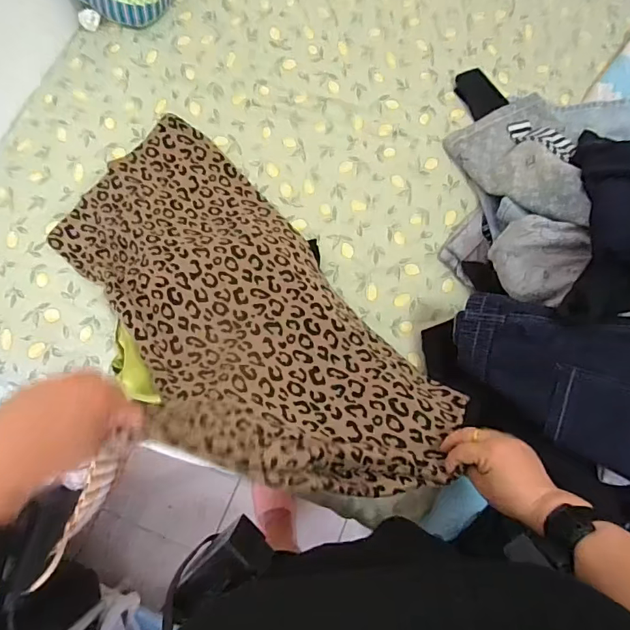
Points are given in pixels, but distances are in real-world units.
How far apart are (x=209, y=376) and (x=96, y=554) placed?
34.56 inches

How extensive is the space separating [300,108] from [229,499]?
3.180 feet

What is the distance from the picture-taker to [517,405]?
57.2cm

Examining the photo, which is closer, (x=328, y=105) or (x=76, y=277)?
(x=76, y=277)

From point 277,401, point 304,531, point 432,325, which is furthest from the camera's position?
point 304,531

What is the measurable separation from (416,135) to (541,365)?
1.611 ft

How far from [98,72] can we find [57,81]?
77 mm

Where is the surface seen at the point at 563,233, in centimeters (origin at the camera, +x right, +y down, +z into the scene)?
(33.5, -11.0, 61.6)

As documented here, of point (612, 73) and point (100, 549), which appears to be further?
point (100, 549)

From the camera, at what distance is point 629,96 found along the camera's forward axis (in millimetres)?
813

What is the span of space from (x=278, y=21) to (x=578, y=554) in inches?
37.74

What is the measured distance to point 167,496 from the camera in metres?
1.211

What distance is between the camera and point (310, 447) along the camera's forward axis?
510mm

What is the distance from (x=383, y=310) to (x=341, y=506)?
0.322 m

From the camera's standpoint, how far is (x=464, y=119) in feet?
2.758

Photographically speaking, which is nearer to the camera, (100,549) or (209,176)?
(209,176)

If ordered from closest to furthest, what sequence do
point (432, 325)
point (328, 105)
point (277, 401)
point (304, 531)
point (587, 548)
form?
1. point (587, 548)
2. point (277, 401)
3. point (432, 325)
4. point (328, 105)
5. point (304, 531)

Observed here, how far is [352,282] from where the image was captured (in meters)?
0.778

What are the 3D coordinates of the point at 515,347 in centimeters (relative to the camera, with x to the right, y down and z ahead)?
(25.3, 4.2, 57.8)

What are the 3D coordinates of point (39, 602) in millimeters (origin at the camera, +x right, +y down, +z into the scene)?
(-506, 529, 840)

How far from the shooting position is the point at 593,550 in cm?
40.1

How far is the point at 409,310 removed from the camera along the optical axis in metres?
0.763

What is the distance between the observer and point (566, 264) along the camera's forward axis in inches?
24.62
